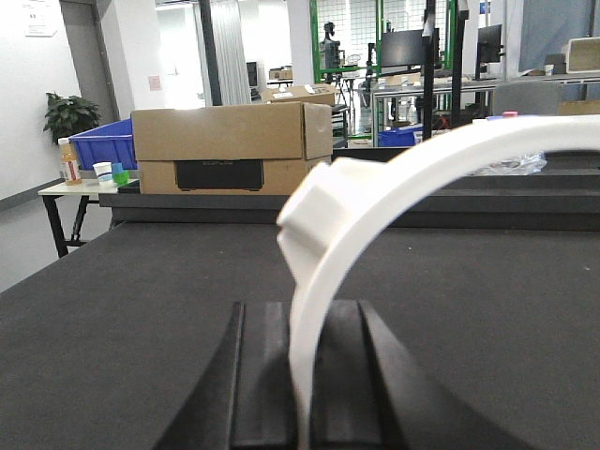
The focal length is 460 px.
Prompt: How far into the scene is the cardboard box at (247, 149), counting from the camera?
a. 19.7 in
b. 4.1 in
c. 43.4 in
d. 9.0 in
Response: c. 43.4 in

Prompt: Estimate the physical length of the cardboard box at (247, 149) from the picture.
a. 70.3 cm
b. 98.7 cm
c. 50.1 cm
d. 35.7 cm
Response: c. 50.1 cm

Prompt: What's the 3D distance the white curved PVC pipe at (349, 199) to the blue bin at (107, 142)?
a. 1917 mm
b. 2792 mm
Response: a. 1917 mm

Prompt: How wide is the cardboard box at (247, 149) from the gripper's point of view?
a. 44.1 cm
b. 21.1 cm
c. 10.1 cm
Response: b. 21.1 cm

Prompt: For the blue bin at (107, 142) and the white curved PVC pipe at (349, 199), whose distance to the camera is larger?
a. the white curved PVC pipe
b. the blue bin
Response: b. the blue bin

